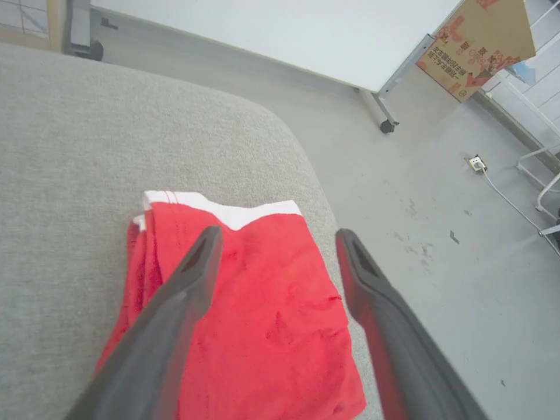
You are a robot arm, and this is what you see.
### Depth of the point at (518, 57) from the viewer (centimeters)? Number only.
156

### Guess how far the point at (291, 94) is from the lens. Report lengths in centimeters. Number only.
110

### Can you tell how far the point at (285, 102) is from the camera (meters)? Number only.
1.06

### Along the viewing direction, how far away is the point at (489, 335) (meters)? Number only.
0.88

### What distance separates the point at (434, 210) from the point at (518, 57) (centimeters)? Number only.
118

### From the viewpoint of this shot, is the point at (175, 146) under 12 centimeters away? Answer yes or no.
No

